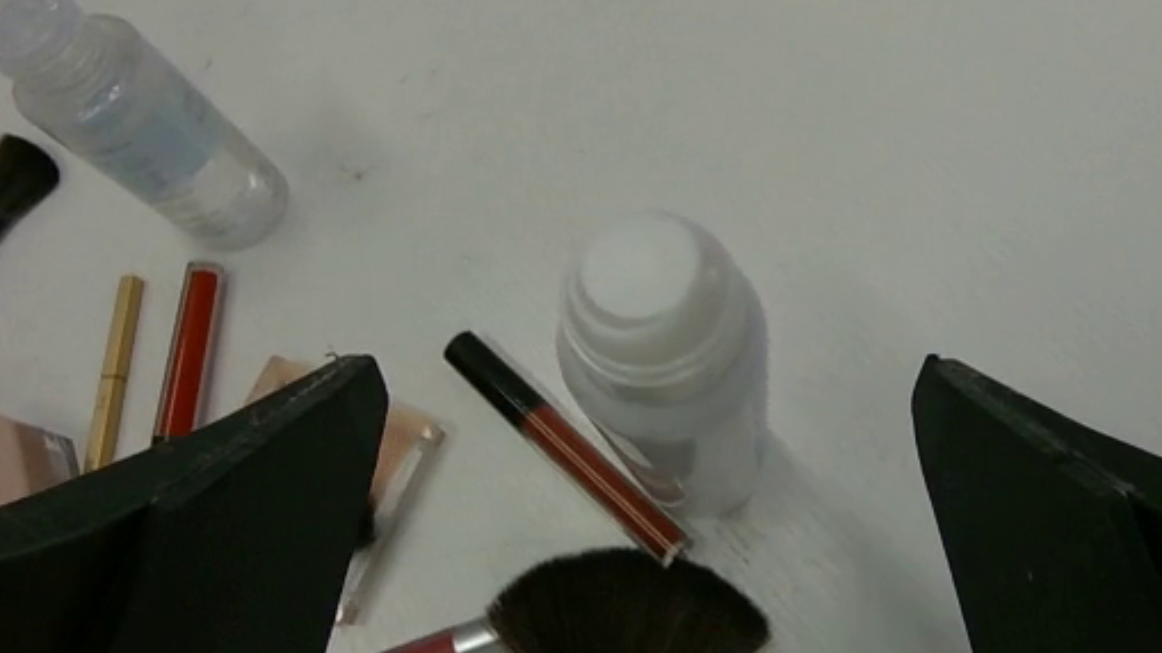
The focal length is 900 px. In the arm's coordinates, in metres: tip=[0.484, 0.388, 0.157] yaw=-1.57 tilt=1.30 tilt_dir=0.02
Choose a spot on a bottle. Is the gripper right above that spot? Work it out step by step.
Bottle: pixel (90, 81)
Spot straight below the gripper: (653, 405)
Offset right in the picture ≈ -0.163 m
Offset up in the picture ≈ 0.107 m
Picture right, in the arm's axes = (cos(yaw), sin(yaw)) = (cos(-1.57), sin(-1.57)) = (0.001, -1.000)
Picture up, in the arm's axes = (-sin(yaw), cos(yaw)) = (1.000, 0.001)
Move = offset right × picture right + offset up × picture up = -0.163 × (0.001, -1.000) + 0.107 × (1.000, 0.001) = (0.107, 0.163) m
Target = tip + move = (0.484, 0.388) + (0.107, 0.163) = (0.591, 0.551) m
Length of the move = √(0.107² + 0.163²) = 0.195 m
Lined up (within 0.02 m)? 0.195 ≥ 0.02, so no
